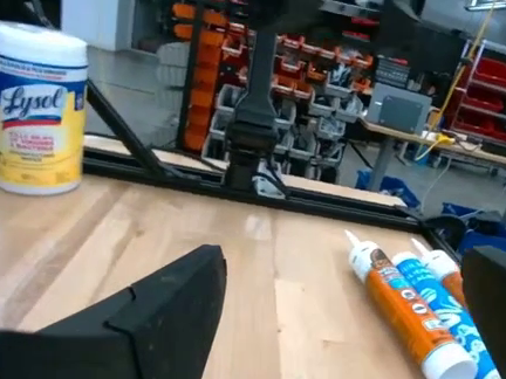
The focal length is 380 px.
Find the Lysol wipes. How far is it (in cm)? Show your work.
Pixel: (39, 108)
Endpoints: (36, 26), (36, 194)
Apparent size = 194 - 26 = 168 px
Real size ≈ 21.6 cm
Depth = focal length · real size / apparent size = 380 · 21.6 / 168 = 48.9 cm
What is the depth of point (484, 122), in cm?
401.3
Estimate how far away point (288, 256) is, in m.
0.539
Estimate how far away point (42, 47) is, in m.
0.454
